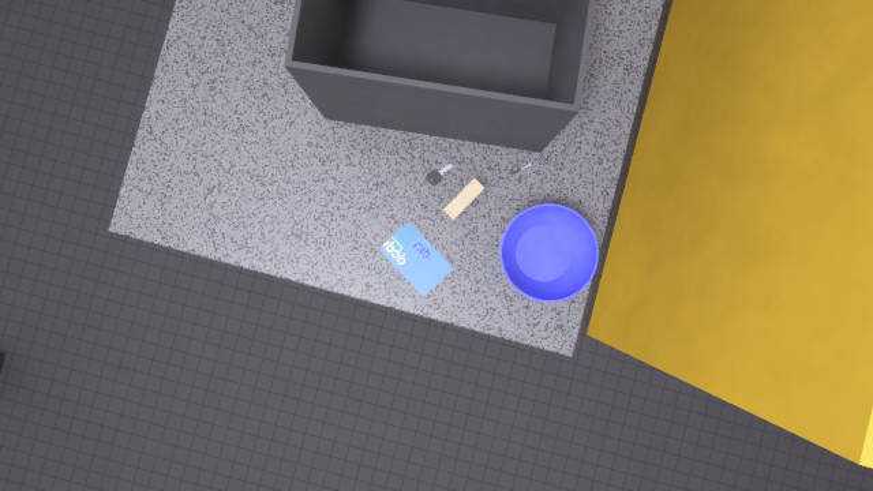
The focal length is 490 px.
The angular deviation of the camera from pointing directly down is 2 degrees.
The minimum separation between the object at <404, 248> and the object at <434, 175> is 57 mm.
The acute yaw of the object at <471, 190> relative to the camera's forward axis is 44 degrees.
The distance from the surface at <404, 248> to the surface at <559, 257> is 203 mm.
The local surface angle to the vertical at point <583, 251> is 40 degrees.
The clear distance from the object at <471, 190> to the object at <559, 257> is 55 mm.
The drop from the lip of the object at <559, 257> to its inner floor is 32 mm.
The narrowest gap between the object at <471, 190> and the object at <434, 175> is 30 mm.
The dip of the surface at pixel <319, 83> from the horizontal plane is 90 degrees.
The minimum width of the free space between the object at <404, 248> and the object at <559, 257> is 68 mm.
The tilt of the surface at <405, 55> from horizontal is 0 degrees.
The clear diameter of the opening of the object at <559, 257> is 117 mm.
